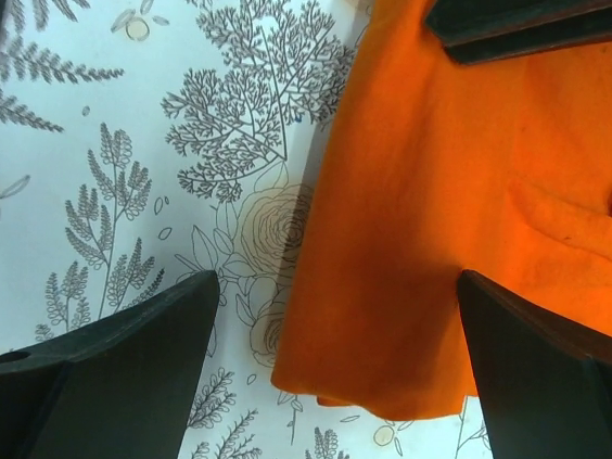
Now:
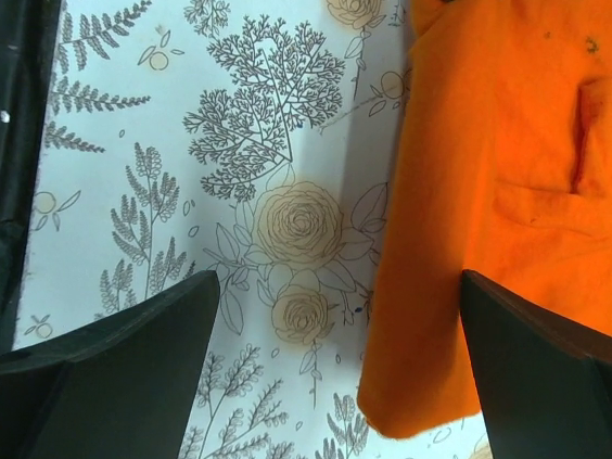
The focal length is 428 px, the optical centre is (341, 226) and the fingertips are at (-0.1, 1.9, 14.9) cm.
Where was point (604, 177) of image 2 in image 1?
out of view
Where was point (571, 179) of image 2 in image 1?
[610, 203]
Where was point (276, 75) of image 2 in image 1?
[275, 59]
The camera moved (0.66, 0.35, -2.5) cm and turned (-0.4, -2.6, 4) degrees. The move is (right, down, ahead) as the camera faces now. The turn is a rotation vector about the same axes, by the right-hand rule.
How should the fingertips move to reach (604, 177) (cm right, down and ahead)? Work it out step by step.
Match in image 1: out of view, so can't triangulate
Depth by eye ≈ 21.2 cm
Right of the camera ≈ 13.2 cm
Down from the camera ≈ -2.4 cm
Offset = (right, down, depth) - fingertips = (13.2, -2.4, 21.2) - (-0.1, 1.9, 14.9) = (13.3, -4.3, 6.3) cm
Between the fingers? no
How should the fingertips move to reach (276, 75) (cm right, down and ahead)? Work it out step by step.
Match in image 1: (275, 59)
Lens distortion: small
Without the rotation = (275, 59) rotated by (0.4, 2.6, -4) degrees = (283, 61)
Parallax in y = 61 - 75 = -14 px
Pixels from centre = 61 - 226 = -165 px
Depth = (focal length * move down - pixels from centre * move ahead) / parallax = (428 * 0.35 - (-165) * (-2.5)) / (-14) = (149.8 - 412.5) / (-14) = -262.7 / (-14) = 18.8 cm
Right of the camera = (x - centre x) * depth / focal length = (276 - 341) * 18.8 / 428 = -2.9 cm
Down from the camera = (y - centre y) * depth / focal length = (75 - 226) * 18.8 / 428 = -6.6 cm
Offset = (right, down, depth) - fingertips = (-2.9, -6.6, 18.8) - (-0.1, 1.9, 14.9) = (-2.8, -8.5, 3.9) cm
Between the fingers? no
